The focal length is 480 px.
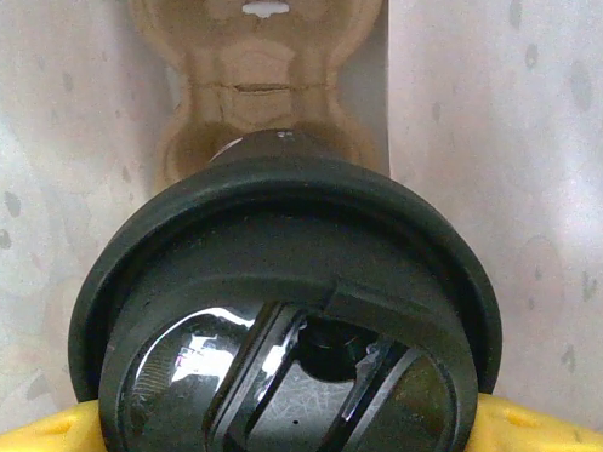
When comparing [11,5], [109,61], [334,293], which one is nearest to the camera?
[334,293]

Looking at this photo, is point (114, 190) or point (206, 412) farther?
point (114, 190)

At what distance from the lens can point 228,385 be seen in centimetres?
7.6

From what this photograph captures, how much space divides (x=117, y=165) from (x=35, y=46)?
0.060m

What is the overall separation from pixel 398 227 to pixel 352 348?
24mm

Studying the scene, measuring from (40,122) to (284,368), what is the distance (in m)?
0.121

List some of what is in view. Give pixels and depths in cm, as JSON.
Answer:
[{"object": "takeout coffee", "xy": [286, 356], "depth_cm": 7.5}]

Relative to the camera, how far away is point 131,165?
20.6 cm

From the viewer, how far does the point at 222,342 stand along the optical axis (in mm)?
73

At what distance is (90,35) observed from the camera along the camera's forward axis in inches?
6.85

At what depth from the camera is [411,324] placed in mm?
73

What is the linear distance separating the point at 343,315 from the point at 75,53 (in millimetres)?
148

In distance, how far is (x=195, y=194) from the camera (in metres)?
0.080

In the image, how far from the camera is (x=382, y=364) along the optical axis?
7.7cm

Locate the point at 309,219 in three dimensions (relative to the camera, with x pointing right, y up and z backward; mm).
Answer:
(1, 1, -82)

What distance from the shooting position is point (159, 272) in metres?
0.079

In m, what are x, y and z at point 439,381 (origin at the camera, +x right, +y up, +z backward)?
(0.023, -0.026, -0.078)

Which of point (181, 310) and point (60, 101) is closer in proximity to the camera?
point (181, 310)
